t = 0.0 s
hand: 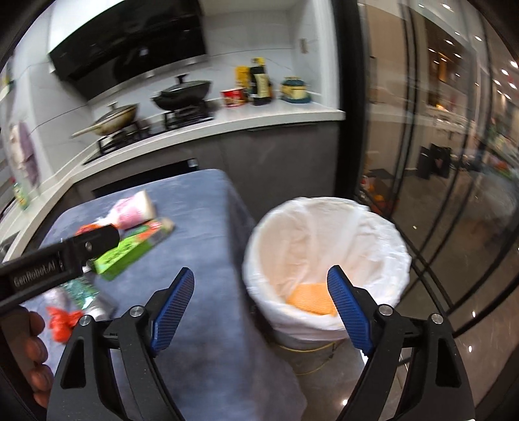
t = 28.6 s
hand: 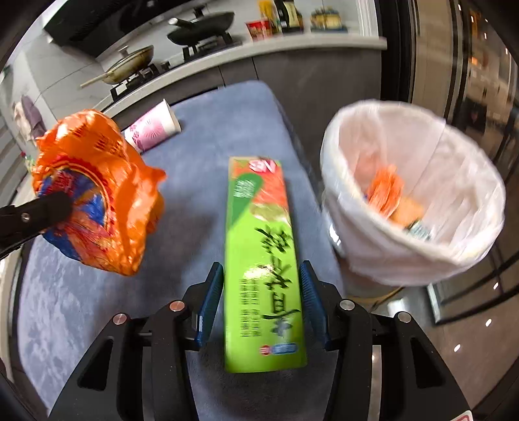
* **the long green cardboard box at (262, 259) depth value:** 0.103 m
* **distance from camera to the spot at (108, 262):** 0.092 m
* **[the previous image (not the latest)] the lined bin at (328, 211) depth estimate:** 0.389 m
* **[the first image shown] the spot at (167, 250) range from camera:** 0.321 m
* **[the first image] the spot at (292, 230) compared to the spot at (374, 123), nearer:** the spot at (292, 230)
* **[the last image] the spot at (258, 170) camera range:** 0.145 m
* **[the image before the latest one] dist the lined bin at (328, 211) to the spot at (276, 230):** 0.115 m
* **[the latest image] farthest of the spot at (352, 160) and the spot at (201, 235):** the spot at (352, 160)
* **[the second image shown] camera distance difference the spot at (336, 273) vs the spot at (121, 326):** 0.070 m
